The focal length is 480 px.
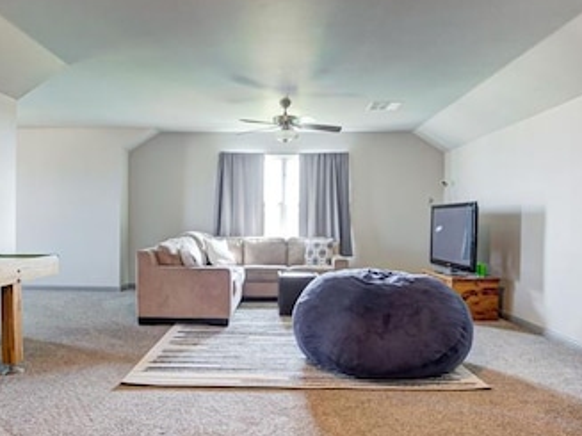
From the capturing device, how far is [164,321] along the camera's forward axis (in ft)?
16.1

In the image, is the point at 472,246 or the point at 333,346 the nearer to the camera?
the point at 333,346

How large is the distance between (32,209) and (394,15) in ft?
19.4

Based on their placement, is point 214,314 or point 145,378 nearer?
point 145,378

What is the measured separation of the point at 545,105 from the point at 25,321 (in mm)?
5635

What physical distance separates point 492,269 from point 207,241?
3.62m

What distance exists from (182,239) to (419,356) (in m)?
3.39

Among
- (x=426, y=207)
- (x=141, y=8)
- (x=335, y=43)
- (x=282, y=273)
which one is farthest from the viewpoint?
(x=426, y=207)

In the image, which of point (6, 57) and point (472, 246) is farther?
point (472, 246)

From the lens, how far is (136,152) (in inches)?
296

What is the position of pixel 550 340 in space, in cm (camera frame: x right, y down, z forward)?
(238, 115, 468)

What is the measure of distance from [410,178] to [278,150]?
6.92 ft

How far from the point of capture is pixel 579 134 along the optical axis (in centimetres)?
445

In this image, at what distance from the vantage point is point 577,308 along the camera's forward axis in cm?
440

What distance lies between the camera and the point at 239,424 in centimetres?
256

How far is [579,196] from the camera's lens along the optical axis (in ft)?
14.5

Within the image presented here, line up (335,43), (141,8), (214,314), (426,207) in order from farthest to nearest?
(426,207) > (214,314) > (335,43) > (141,8)

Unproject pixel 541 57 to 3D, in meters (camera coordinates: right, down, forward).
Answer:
(1.95, -1.26, 4.04)

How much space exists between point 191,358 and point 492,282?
355 centimetres

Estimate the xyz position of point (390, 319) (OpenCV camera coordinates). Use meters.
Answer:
(0.65, 0.69, 3.31)

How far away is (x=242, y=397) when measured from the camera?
9.67 feet

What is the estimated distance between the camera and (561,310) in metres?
4.63

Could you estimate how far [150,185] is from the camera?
7545 mm
